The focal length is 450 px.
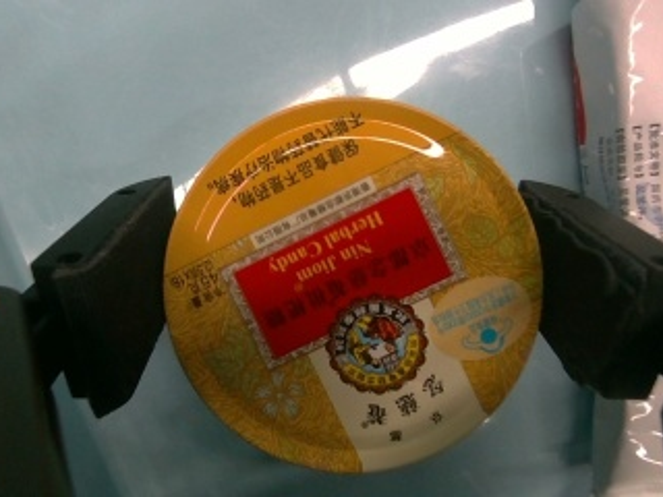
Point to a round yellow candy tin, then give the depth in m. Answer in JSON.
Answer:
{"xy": [347, 284], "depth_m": 0.077}

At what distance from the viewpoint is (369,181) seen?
0.08m

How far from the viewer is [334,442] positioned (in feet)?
0.28

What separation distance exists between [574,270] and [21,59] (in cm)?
13.0

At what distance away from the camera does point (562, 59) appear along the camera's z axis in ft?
0.35

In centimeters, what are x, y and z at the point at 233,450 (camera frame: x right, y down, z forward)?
(-2.4, 5.0, 10.9)

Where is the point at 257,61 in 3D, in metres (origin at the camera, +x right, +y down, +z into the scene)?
(-0.018, -0.045, 0.108)

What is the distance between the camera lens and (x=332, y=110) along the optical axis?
0.08 m

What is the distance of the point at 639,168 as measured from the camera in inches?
3.57

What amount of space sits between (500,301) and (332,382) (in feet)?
0.10

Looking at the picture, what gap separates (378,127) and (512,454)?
0.09 metres

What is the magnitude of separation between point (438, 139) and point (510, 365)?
4.0 centimetres

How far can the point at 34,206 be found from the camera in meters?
0.11

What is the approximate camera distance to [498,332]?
0.255 ft

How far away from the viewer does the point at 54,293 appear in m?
0.06

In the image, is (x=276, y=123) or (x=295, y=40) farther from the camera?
(x=295, y=40)
